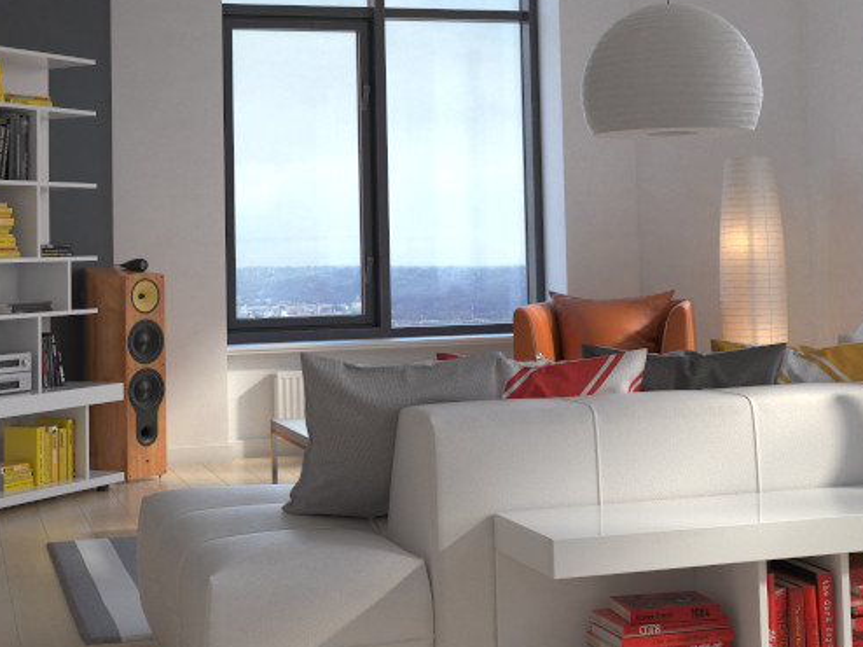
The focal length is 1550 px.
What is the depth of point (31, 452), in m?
7.061
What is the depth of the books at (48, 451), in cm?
710.2
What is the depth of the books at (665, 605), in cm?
344.9
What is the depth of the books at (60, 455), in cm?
722.5
